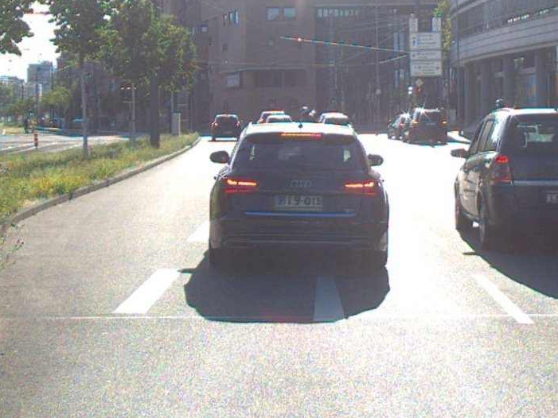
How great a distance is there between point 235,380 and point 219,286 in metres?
4.09

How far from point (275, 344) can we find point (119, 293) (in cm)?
275

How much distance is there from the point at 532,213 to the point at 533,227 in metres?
0.15

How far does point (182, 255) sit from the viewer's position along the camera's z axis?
1465 cm

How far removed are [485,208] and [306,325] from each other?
619 cm

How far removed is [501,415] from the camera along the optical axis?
6.87 metres

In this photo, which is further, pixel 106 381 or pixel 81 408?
pixel 106 381

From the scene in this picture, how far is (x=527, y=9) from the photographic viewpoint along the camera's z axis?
6301 centimetres

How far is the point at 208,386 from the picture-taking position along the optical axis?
7.47 metres

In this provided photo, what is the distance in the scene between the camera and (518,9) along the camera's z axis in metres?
64.9

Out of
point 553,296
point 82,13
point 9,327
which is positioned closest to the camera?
point 9,327

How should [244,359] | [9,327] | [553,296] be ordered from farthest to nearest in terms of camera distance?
[553,296] → [9,327] → [244,359]

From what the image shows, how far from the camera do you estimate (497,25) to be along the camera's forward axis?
227ft

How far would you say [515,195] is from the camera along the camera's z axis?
1431 cm

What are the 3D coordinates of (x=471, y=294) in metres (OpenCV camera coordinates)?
(1.70, 0.72, 11.41)

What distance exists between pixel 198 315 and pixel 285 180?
238 centimetres

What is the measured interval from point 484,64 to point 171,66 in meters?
25.5

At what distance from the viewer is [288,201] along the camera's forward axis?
12112mm

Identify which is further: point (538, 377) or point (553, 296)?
point (553, 296)

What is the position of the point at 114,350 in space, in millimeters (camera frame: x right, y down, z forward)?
(-1070, 875, 8515)

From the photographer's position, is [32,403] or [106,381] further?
[106,381]

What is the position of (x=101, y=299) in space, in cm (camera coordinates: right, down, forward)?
(-150, 72, 1099)

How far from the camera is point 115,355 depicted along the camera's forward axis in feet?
27.9
